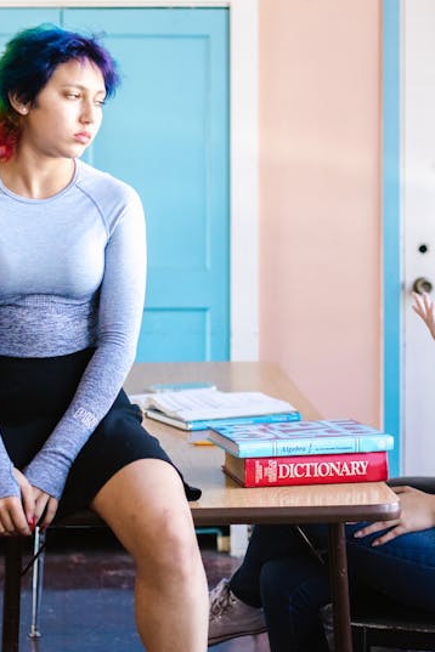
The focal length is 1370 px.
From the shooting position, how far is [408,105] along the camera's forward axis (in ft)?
16.6

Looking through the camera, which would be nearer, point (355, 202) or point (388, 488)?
point (388, 488)

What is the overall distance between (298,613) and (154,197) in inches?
114

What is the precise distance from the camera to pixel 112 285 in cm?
244

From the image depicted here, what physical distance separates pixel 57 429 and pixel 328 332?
2.91 metres

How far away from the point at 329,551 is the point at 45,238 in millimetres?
741

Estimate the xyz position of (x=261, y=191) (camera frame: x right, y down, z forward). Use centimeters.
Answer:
(17, -50, 511)

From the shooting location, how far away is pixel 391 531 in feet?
7.69

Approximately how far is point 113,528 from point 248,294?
114 inches

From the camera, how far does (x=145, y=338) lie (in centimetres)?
509

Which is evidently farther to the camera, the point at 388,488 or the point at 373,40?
the point at 373,40

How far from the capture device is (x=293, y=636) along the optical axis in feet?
7.86

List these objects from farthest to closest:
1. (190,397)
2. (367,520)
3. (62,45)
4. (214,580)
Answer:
1. (214,580)
2. (190,397)
3. (62,45)
4. (367,520)

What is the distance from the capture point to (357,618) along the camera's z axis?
7.65 feet

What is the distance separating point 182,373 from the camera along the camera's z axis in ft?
12.3

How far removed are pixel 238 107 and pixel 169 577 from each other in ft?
10.4

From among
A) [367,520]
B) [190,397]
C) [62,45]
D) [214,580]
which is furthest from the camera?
[214,580]

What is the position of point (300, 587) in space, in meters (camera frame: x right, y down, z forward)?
(0.15, 0.46, 2.39)

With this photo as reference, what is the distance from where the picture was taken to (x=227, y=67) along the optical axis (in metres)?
5.08

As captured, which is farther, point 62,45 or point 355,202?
point 355,202

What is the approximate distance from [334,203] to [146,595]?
10.3 ft

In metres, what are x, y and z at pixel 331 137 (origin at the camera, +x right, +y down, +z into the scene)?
(0.42, -0.70, 5.10)

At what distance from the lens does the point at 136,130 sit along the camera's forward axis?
5.08m
